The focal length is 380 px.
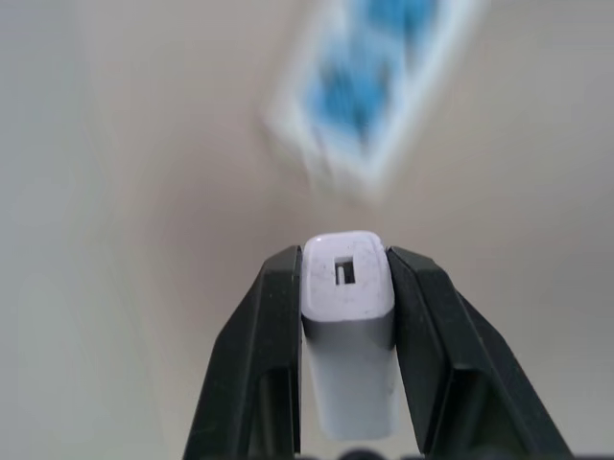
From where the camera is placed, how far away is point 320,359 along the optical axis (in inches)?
3.68

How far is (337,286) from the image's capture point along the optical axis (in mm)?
91

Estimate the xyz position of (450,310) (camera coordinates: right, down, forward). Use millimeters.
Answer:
(27, 15, 71)

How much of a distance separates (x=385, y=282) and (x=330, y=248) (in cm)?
1.8

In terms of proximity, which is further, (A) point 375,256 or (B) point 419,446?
(A) point 375,256

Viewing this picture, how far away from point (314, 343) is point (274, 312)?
0.022m

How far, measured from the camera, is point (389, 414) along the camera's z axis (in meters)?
0.105

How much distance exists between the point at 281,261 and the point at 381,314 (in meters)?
0.027

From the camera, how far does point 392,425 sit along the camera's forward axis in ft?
0.353

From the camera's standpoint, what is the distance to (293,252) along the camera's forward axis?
0.324 feet

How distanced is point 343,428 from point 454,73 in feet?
0.519

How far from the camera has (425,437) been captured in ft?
0.238

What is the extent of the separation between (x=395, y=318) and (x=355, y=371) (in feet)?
0.057

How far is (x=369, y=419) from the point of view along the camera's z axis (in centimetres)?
10.4

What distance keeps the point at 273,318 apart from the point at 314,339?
21 mm

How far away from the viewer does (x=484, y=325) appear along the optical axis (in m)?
0.070

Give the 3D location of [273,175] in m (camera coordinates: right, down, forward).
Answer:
(-0.018, -0.030, 0.209)

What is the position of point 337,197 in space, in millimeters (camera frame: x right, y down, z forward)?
(16, -17, 197)

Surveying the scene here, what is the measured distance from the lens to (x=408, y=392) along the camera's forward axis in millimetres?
82
